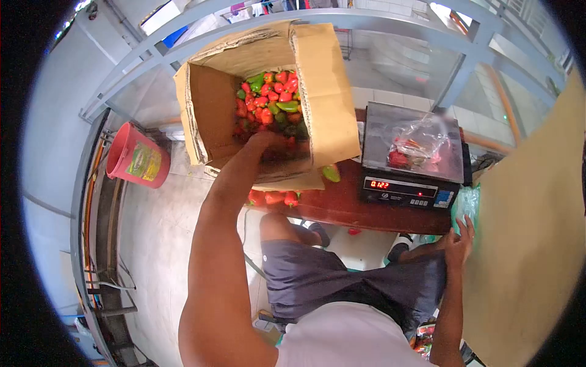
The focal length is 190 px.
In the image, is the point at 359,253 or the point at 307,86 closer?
the point at 307,86

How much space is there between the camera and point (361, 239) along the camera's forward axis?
1003 mm

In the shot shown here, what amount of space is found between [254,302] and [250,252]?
33.8 centimetres

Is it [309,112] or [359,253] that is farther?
[359,253]

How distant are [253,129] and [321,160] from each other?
1.224ft

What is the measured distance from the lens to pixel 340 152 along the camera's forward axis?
0.377 meters

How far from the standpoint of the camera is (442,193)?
0.492 meters

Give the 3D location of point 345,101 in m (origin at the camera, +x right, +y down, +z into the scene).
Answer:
(0.068, -0.141, 0.347)

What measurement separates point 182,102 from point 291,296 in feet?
2.019

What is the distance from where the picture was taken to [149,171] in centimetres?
112.9

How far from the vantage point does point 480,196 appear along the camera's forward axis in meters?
0.448

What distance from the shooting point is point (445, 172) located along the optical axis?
0.460 metres

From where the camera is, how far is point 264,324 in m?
0.704

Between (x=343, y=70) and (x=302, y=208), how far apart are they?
0.433 metres

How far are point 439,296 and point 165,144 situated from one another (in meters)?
2.199

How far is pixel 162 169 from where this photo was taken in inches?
50.93

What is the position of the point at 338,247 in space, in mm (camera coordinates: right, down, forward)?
(153, 403, 972)

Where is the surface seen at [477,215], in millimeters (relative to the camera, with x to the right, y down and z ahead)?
(577, 143, 449)

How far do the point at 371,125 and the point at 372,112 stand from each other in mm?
52

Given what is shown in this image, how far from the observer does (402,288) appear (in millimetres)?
405

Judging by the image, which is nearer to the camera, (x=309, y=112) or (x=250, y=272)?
(x=309, y=112)
